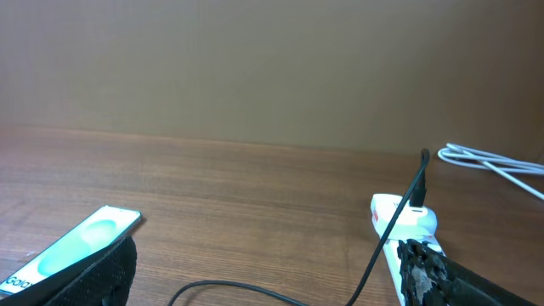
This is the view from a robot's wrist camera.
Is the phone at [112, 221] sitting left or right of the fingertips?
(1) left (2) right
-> 1
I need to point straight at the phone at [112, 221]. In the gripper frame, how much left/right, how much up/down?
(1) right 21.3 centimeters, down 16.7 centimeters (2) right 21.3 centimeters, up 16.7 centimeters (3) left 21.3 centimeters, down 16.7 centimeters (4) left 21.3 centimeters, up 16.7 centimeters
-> 3
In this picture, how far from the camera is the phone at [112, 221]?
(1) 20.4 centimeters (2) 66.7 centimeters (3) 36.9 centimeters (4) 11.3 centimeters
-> 3
